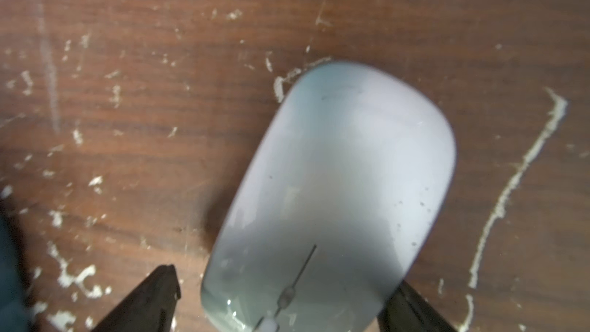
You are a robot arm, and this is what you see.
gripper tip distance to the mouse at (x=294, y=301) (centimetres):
1.7
